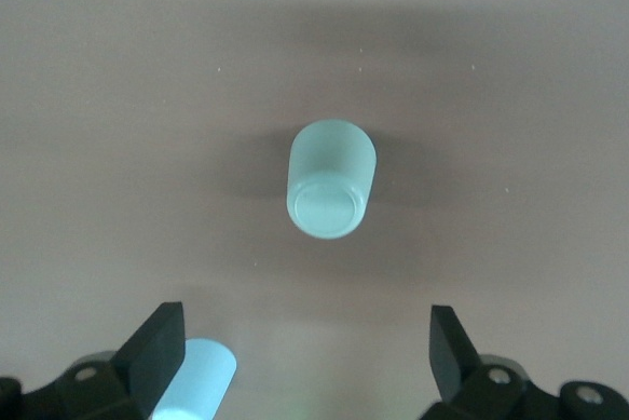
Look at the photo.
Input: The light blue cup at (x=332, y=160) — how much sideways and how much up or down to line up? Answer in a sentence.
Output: Correction is 0.7 centimeters right and 4.5 centimeters up.
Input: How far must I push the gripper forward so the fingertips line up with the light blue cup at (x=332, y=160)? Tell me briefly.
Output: Still 14.5 centimeters.
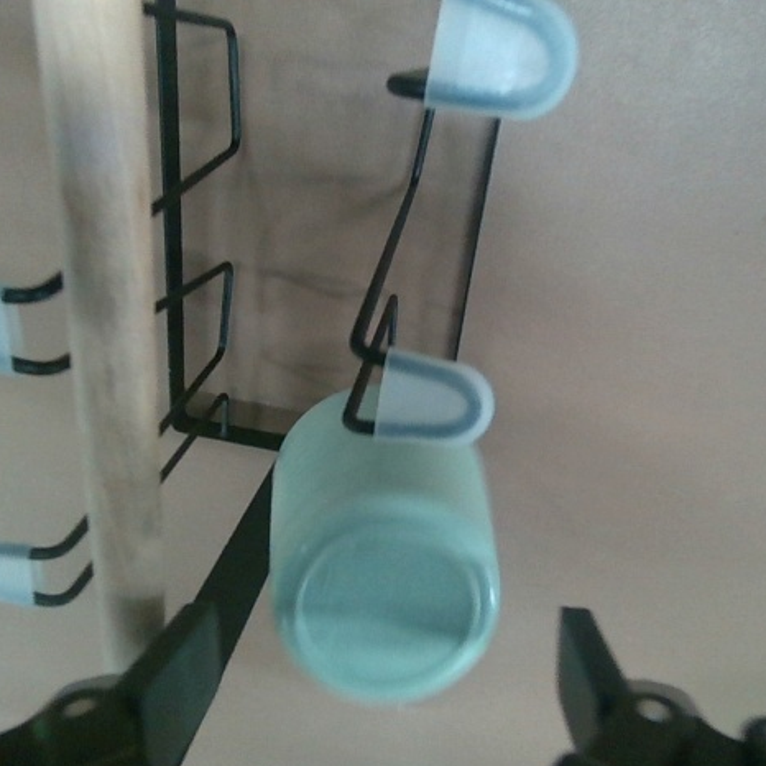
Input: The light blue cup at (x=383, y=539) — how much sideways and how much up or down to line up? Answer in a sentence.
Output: Correction is 0.1 centimeters left and 3.1 centimeters up.
